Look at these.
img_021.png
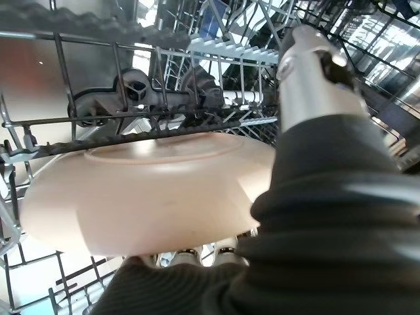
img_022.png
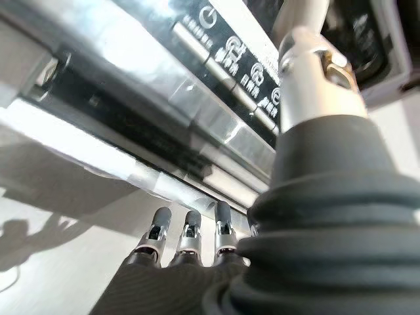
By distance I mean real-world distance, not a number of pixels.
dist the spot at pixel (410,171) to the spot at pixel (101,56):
74 centimetres.
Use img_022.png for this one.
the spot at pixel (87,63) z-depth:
9 centimetres.
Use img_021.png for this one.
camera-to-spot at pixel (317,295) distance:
4 centimetres.
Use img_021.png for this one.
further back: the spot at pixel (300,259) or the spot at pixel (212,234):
The spot at pixel (212,234).
